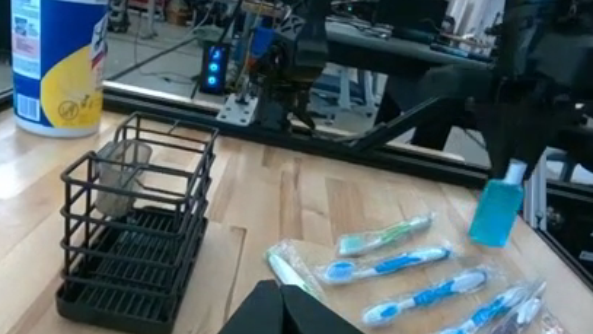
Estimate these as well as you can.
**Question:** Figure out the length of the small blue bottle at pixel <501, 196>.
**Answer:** 0.093 metres

